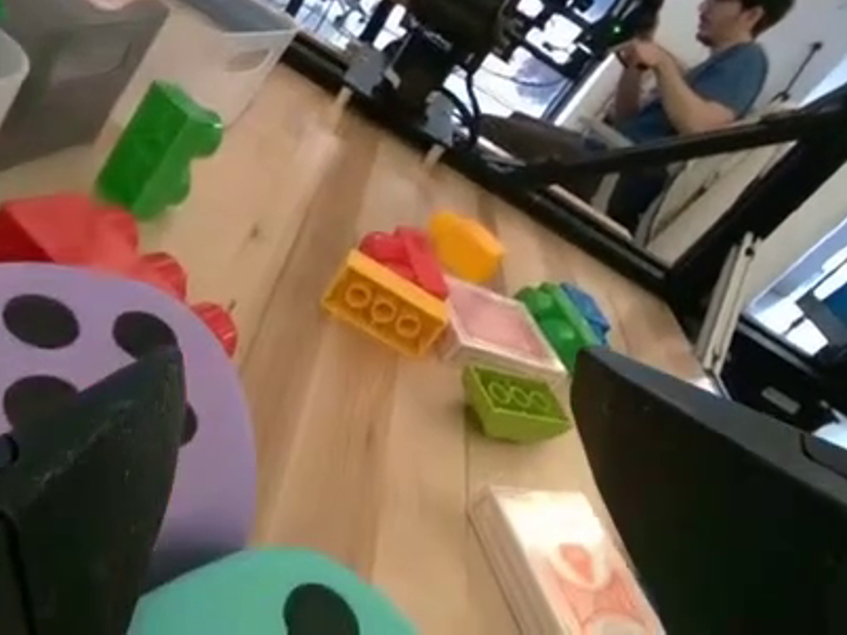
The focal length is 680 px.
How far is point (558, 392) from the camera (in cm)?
44.2
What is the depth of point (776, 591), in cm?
6.7
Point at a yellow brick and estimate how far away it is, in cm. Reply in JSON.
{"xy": [373, 299], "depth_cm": 37.1}
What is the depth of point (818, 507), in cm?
6.1
